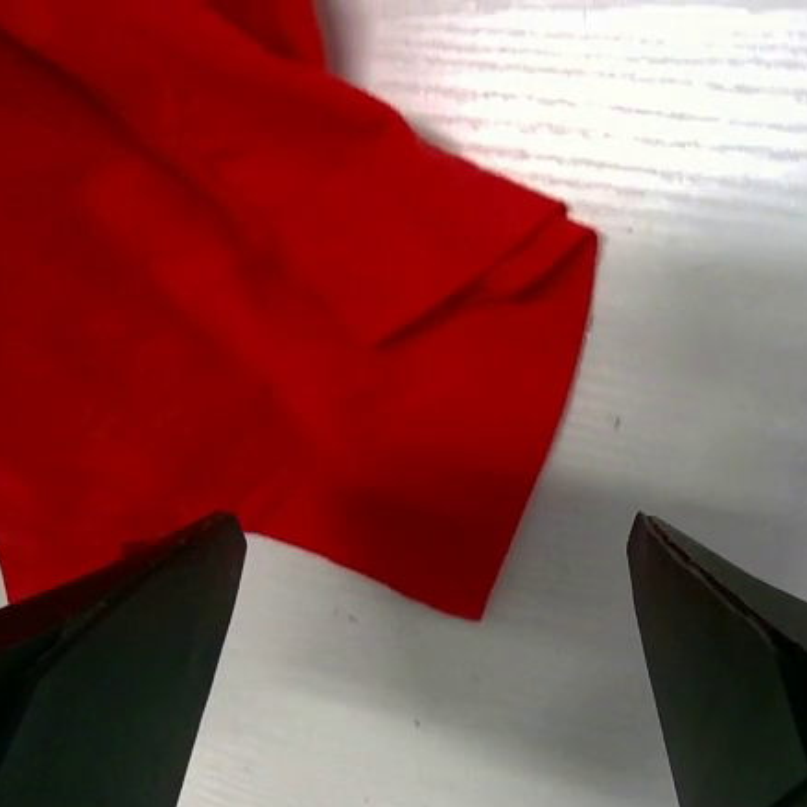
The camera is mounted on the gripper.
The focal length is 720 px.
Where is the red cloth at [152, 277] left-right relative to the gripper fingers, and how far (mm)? 60 mm to the left
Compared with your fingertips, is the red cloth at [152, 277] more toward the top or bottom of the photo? top
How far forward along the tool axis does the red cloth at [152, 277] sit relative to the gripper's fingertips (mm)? 43 mm
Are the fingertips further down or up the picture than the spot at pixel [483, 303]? down
